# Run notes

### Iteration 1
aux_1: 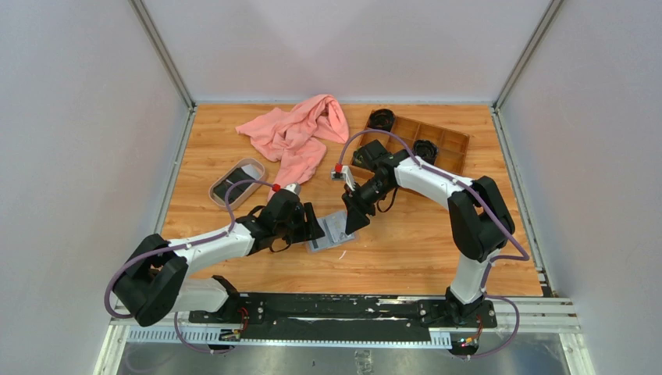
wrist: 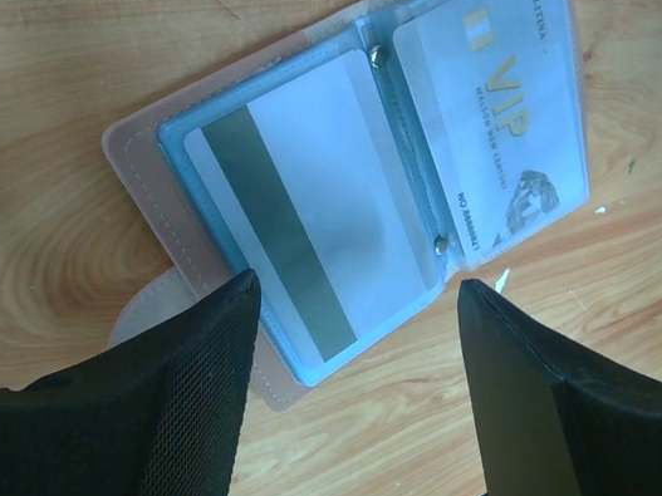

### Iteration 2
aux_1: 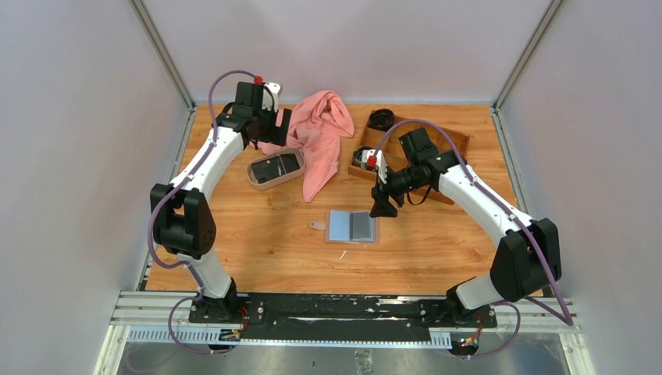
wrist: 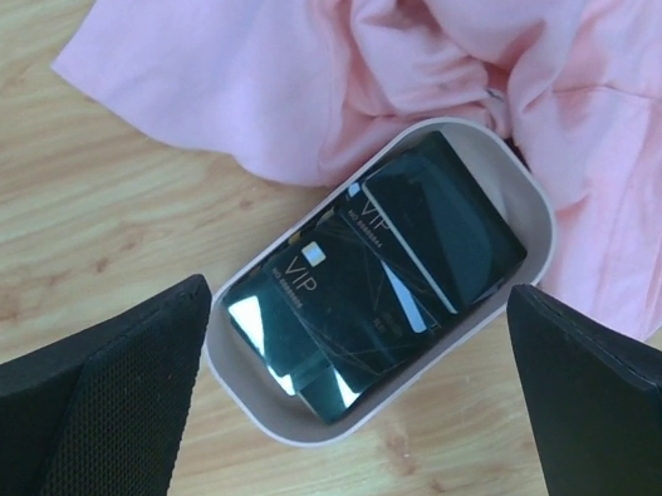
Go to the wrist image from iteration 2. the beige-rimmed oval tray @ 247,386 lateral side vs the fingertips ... left
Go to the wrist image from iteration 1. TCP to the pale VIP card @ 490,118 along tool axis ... 5.4 cm
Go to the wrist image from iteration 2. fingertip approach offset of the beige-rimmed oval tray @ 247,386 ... 3.5 cm
